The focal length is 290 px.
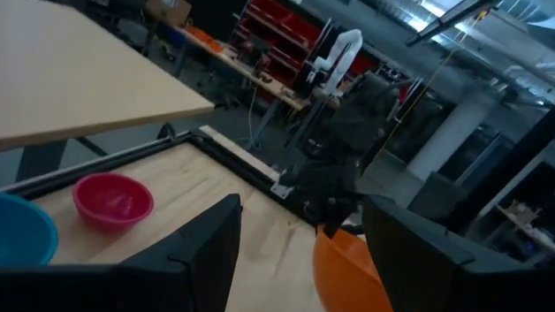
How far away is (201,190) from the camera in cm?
68.2

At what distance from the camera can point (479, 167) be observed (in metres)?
4.668

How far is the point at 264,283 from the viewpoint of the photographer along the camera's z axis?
1.784 feet

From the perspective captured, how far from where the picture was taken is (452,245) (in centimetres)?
6.6

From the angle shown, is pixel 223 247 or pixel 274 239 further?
pixel 274 239

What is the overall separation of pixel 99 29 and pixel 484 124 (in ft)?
17.448

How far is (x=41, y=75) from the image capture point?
0.657 m

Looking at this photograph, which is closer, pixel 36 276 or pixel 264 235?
pixel 36 276

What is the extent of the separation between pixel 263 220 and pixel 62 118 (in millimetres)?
483

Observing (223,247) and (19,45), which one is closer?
(223,247)

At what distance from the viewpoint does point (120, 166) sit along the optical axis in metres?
0.604

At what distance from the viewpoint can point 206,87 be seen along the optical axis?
155.31 inches

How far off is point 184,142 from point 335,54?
2.130m

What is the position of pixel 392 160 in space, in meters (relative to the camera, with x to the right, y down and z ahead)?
(2.073, 0.080, 5.106)

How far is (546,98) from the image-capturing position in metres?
4.036

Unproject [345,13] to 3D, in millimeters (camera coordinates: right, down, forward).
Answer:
(1097, -2279, 4574)

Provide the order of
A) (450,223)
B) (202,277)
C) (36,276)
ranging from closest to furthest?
(36,276) < (202,277) < (450,223)

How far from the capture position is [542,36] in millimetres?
3295

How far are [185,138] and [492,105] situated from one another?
5.266 metres

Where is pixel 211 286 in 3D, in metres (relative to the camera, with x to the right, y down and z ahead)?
(-0.017, 0.033, 0.072)

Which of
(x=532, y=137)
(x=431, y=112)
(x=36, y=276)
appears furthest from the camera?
(x=431, y=112)

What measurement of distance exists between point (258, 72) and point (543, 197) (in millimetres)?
4685

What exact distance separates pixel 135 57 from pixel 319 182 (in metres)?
1.023
